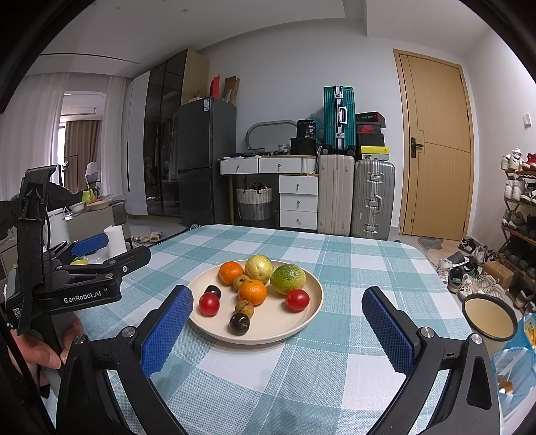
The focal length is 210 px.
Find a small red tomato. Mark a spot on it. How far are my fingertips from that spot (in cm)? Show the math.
Where the fingertips would meet: pixel (279, 288), depth: about 12.9 cm
Small red tomato: pixel (296, 298), depth: about 26.9 cm
Ahead = object depth - fingertip depth = 26.9 - 12.9 = 14.0 cm
Right of the fingertips: about 2.5 cm
Down from the fingertips: about 5.5 cm
Straight-line distance = sqrt(ahead^2 + right^2 + down^2) = sqrt(14.0^2 + 2.5^2 + 5.5^2) = 15.2 cm
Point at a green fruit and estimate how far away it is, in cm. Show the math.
Location: (287, 278)
Edge pixels: (271, 285), (303, 271)
Size in the image = sqrt((303 - 271)^2 + (285 - 271)^2) = 35 px
Real size: about 5.2 cm
Distance from the camera = focal length * real size / size in the image = 210 * 5.2 / 35 = 31.2 cm
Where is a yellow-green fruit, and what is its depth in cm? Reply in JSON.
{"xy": [244, 307], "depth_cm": 24.8}
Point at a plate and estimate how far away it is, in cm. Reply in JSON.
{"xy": [272, 321], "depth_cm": 25.6}
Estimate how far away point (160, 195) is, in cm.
257.6
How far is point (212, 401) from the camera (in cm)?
13.7
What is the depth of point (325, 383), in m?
0.162
